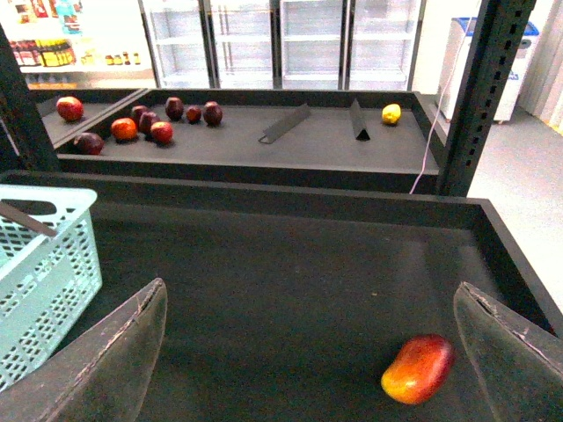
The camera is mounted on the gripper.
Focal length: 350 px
- real distance the point at (440, 210) to the point at (65, 306) (cm): 74.1
- line length the point at (254, 306) to the orange-red fruit at (420, 367) (cm): 27.9
- the point at (254, 306) distance from lens (cm): 60.8
- distance the point at (54, 162) to the point at (383, 355) (cm): 97.9
- distance from camera to the orange-red fruit at (420, 367) (cm): 44.6
